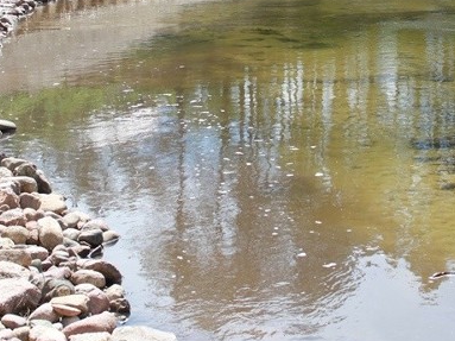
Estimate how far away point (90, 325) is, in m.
4.633
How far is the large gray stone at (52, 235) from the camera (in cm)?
564.5
